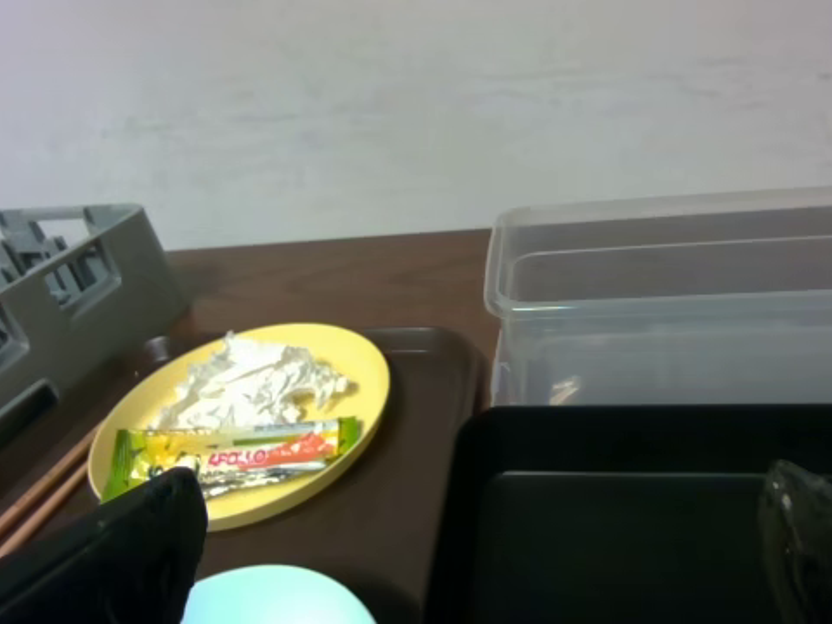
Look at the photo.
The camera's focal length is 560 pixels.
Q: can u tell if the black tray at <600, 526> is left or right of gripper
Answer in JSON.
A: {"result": "right"}
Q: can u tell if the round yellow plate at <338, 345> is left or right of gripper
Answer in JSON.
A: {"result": "left"}
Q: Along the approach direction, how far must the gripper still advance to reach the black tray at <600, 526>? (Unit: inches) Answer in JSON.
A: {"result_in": 5.5}
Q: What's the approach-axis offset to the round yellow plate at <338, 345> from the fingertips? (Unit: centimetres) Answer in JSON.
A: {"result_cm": 29.1}
